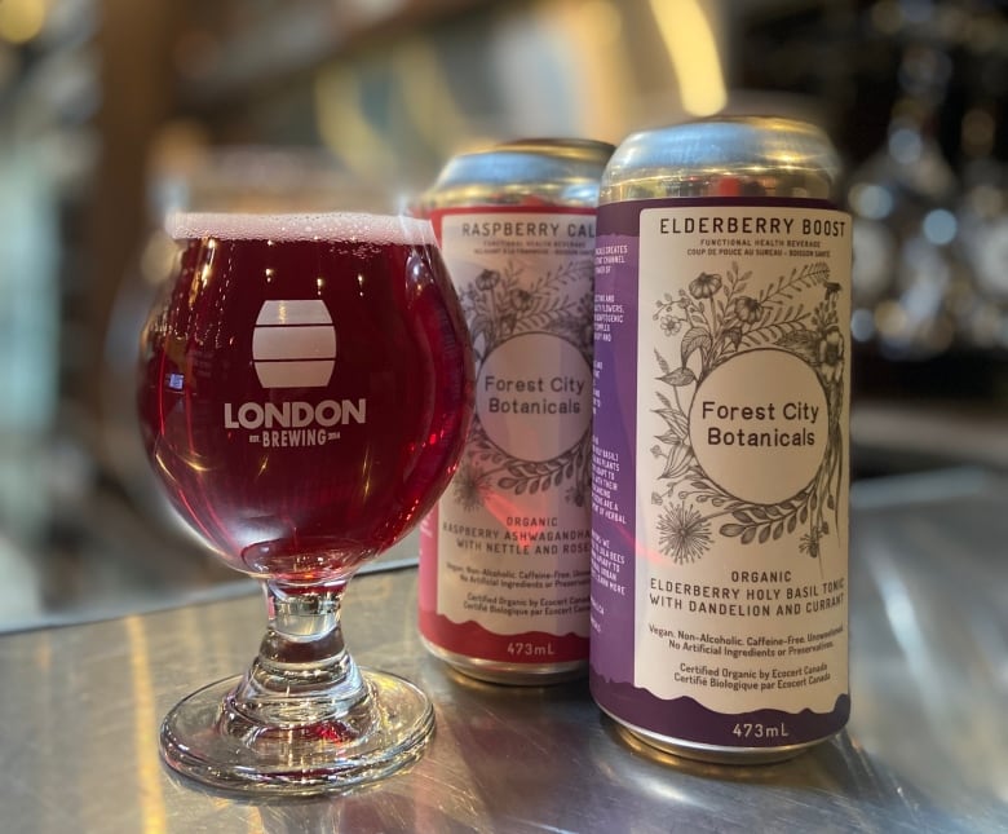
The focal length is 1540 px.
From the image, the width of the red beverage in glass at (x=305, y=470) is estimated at 7.3 centimeters.
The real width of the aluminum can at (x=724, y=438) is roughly 6.3 centimeters.
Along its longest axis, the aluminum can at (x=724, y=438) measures 15.7 centimeters.
